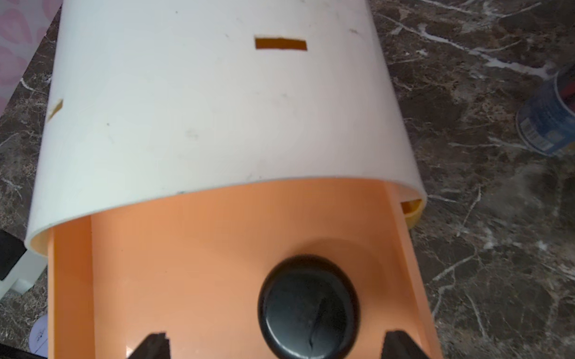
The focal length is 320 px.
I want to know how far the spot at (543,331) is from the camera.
11.5 in
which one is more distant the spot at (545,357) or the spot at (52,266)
the spot at (545,357)
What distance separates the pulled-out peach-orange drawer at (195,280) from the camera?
7.0 in
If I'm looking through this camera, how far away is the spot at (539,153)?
12.8 in
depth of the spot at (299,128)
4.7 in
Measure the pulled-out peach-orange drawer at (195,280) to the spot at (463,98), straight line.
13.0 in
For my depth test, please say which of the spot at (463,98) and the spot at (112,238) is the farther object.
the spot at (463,98)
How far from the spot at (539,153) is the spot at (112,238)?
15.2 in
